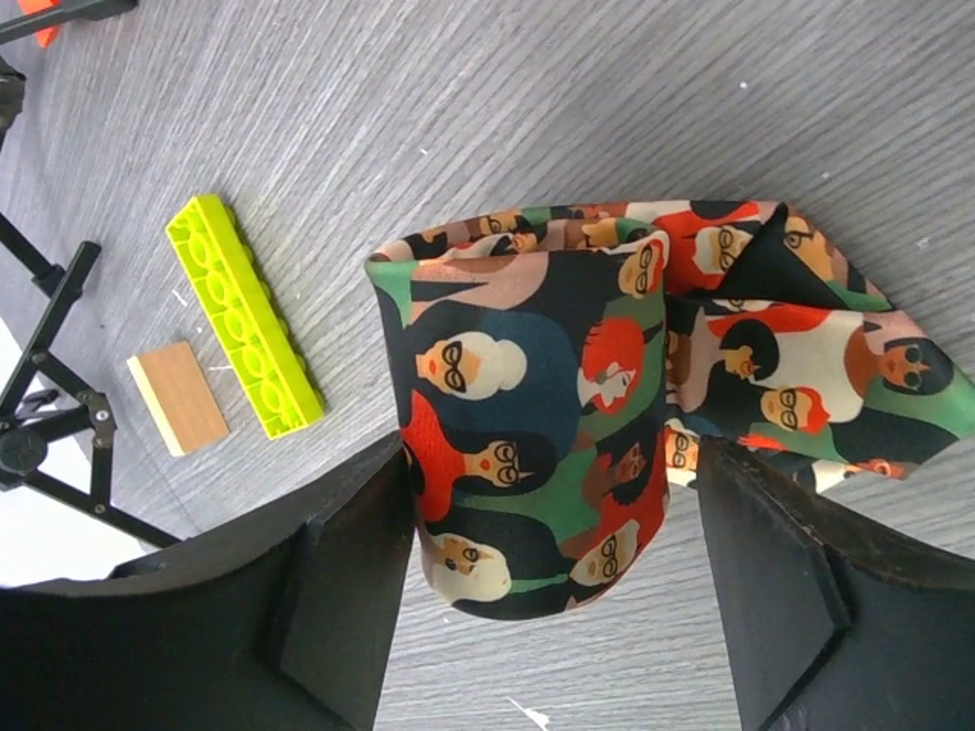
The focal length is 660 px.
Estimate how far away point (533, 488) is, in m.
0.118
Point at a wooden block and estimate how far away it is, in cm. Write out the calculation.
Position in the image: (180, 402)
Endpoints: (157, 350), (202, 447)
Apparent span = sqrt((202 - 157)^2 + (447 - 350)^2) = 107 px
Physical span: about 5.0 cm
Depth = focal length * physical span / apparent span = 660 * 5.0 / 107 = 30.8 cm
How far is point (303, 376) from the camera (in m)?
0.262
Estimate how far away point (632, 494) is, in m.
0.130
